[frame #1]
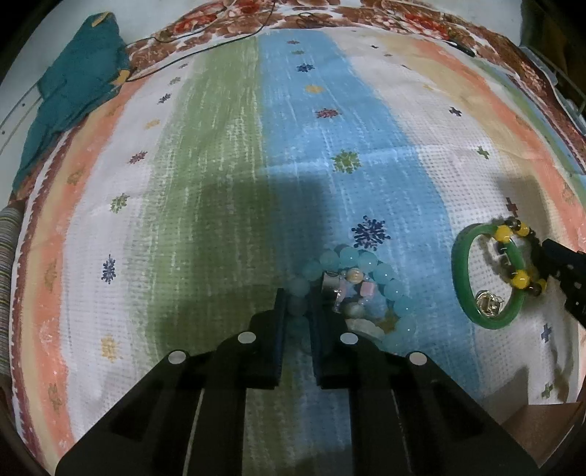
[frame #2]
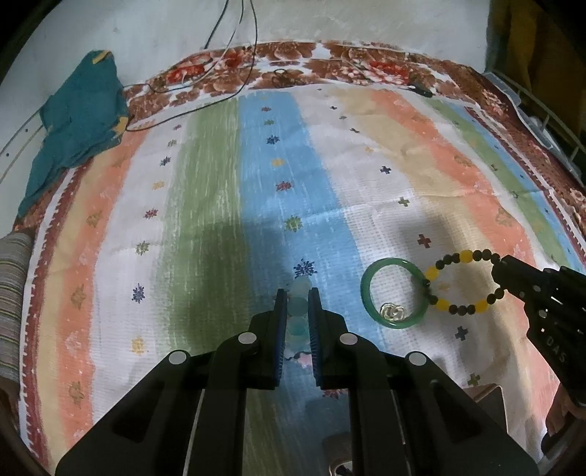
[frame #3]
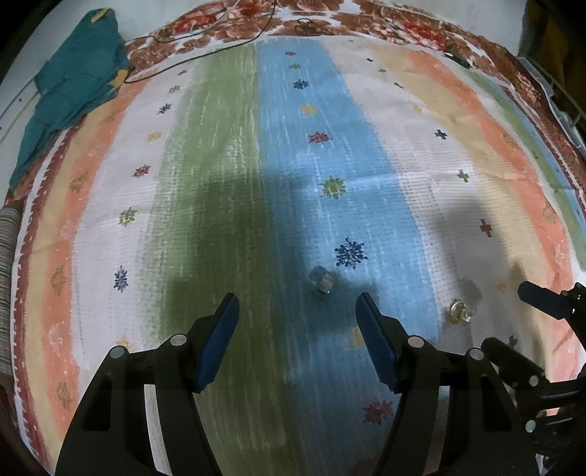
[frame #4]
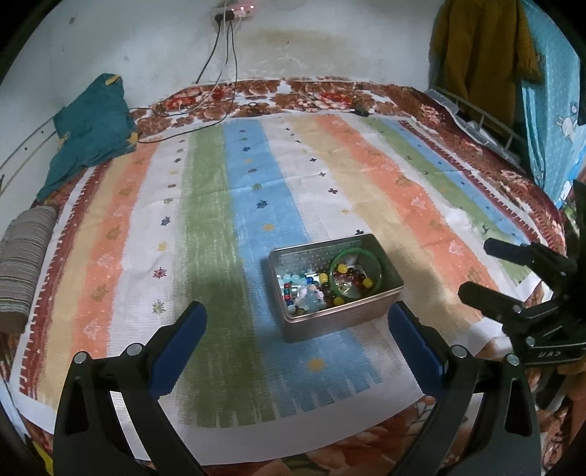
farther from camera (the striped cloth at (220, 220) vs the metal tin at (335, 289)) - the striped cloth
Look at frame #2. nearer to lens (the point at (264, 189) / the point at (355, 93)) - the point at (264, 189)
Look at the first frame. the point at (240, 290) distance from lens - 11.8 cm
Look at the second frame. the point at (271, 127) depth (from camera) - 35.5 cm
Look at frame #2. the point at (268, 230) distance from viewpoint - 24.5 cm
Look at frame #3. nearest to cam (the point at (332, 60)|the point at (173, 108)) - the point at (173, 108)
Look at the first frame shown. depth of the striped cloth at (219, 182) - 14.9 cm
